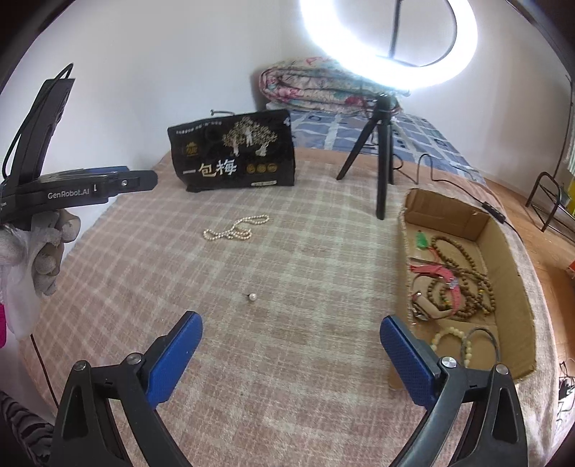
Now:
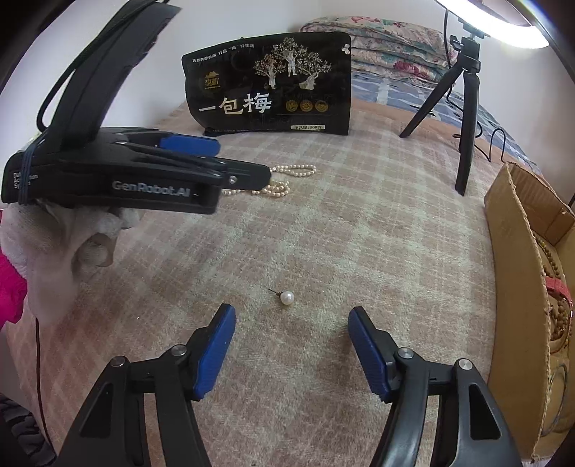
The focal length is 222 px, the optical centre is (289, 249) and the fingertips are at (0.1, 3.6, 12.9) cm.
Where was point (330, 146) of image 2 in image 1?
[279, 198]
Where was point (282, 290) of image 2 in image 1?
[250, 293]
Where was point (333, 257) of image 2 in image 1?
[278, 273]
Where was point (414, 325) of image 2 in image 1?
[329, 306]
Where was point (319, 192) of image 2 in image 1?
[270, 234]
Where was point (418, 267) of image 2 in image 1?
[333, 274]
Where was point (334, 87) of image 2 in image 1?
[280, 152]
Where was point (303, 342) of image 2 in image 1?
[263, 319]
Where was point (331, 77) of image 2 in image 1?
[278, 145]
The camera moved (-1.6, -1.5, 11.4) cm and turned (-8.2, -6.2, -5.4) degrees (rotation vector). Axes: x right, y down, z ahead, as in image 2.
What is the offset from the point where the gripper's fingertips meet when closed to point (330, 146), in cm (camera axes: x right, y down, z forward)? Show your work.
Same point in image 1: (279, 198)
Lens distortion: too large to triangulate
Estimated depth ≈ 25.0 cm
Right of the camera ≈ 5.1 cm
Down from the camera ≈ -12.8 cm
From the fingertips = (right, down, depth) - fingertips = (5.1, -12.8, 25.0) - (0.1, 3.6, 12.9) = (5.0, -16.4, 12.1) cm
If I closed now, would that point be between the fingertips? no
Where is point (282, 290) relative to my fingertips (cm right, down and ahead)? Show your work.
Same point in image 1: (250, 293)
Lens distortion: small
With the camera's turn undone = (250, 293) rotated by (8.2, 6.2, 5.4) degrees = (272, 258)
Disparity in y = 258 - 290 = -32 px
Pixels from centre = 258 - 249 = 9 px
Depth = (focal length · move down - pixels from centre · move ahead) / disparity = (222 · (-1.5) - 9 · 11.4) / (-32) = (-333 - 102.6) / (-32) = -435.6 / (-32) = 13.6 cm
Right of the camera = (x - centre x) · depth / focal length = (282 - 289) · 13.6 / 222 = -0.4 cm
Down from the camera = (y - centre y) · depth / focal length = (290 - 249) · 13.6 / 222 = 2.5 cm
From the fingertips = (right, down, depth) - fingertips = (-0.4, 2.5, 13.6) - (0.1, 3.6, 12.9) = (-0.5, -1.1, 0.7) cm
If I closed now, would that point be between the fingertips? maybe
